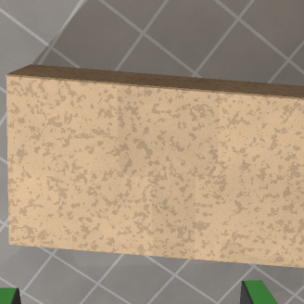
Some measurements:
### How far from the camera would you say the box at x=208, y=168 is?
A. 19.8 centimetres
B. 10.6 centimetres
A.

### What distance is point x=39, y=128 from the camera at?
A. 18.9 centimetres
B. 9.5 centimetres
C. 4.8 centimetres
A.

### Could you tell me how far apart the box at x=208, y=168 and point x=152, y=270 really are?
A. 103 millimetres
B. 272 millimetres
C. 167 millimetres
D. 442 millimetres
A.

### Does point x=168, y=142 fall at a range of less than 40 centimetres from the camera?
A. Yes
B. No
A.

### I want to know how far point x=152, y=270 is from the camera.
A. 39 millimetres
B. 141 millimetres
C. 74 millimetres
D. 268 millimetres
D.

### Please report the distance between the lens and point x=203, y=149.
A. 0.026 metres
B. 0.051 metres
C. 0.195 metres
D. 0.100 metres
C.

